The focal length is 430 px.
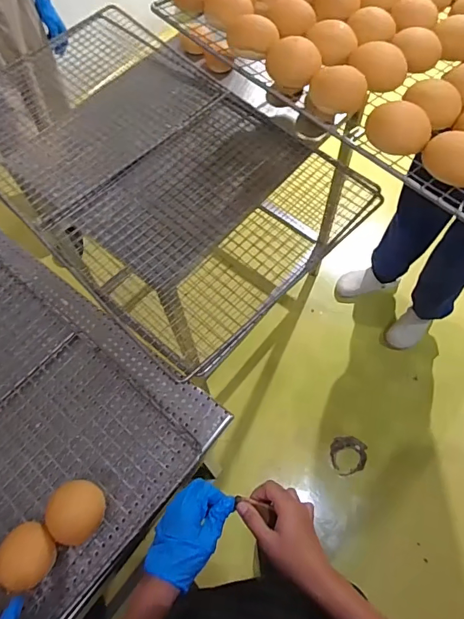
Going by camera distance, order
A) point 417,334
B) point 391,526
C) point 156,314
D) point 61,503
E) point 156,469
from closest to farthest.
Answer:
point 61,503, point 156,469, point 156,314, point 391,526, point 417,334

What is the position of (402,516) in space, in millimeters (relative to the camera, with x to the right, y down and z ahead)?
(539, 655, 1352)

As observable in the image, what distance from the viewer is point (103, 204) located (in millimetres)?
872

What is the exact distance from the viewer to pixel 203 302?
763 millimetres

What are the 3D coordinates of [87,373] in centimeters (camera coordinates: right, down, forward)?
(-23.9, 10.6, 70.6)

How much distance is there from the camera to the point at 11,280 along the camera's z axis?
79.7 centimetres

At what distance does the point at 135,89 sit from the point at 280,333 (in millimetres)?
989

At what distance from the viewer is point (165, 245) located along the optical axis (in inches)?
32.38

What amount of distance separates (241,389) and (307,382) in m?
0.25

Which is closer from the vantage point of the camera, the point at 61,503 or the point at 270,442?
the point at 61,503

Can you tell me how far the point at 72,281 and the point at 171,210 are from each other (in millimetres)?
237

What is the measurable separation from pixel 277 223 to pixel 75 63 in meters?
0.67

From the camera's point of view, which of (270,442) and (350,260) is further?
(350,260)

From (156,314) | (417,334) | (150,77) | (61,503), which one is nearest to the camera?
(61,503)

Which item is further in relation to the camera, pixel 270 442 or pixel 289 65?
pixel 270 442

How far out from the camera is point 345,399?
154.5 cm

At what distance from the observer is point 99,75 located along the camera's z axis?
1.04m

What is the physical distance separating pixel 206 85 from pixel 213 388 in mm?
971

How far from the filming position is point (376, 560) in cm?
128.5

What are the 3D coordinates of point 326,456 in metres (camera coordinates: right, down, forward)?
(0.318, 0.496, 1.448)

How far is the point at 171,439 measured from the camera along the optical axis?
65.1 centimetres

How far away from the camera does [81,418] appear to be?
0.68 m

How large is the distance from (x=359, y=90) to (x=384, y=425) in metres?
1.22
